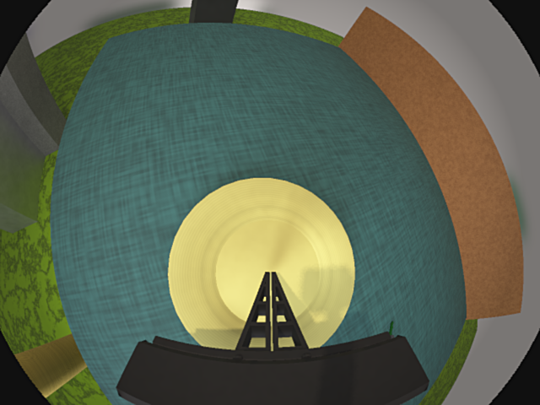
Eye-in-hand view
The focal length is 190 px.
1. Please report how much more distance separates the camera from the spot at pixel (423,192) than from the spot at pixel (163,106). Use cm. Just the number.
13.1
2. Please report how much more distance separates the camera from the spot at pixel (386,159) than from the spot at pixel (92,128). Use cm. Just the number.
15.0
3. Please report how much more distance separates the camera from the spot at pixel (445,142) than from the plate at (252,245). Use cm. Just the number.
16.6
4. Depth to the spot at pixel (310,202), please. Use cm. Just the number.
18.5
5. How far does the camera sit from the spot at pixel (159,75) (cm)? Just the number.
19.9
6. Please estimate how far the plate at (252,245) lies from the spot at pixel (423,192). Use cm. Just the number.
39.7
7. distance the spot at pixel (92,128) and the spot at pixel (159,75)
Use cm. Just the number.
12.8
